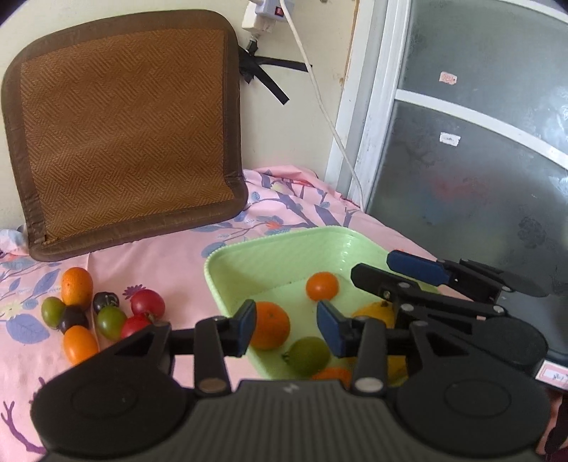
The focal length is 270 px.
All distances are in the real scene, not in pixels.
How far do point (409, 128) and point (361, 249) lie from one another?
0.334 m

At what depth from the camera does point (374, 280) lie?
17.5 cm

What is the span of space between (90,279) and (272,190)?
327 millimetres

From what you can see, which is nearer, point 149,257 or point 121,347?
point 121,347

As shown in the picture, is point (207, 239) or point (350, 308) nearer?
point (350, 308)

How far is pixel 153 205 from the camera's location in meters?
0.363

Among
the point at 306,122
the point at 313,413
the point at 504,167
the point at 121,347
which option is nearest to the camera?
the point at 313,413

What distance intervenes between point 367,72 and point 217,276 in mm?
530

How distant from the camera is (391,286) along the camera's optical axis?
0.528 ft

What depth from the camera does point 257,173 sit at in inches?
18.52

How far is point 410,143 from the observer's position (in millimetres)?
458

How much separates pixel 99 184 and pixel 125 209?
2.35 inches

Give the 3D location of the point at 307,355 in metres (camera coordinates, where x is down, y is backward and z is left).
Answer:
(0.076, -0.170, -0.012)

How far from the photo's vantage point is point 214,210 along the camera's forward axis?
1.302 ft

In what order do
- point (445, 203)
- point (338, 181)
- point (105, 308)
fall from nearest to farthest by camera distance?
point (105, 308), point (445, 203), point (338, 181)

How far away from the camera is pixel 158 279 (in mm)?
252

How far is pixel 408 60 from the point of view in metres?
0.398

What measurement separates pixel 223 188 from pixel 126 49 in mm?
285

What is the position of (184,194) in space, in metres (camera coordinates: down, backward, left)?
(-0.082, -0.403, 0.173)

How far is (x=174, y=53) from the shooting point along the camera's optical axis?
0.922ft

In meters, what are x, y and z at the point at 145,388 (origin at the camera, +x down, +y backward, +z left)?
(0.036, -0.052, 0.037)

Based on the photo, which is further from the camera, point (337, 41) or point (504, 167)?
point (337, 41)

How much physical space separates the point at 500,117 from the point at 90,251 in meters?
0.650
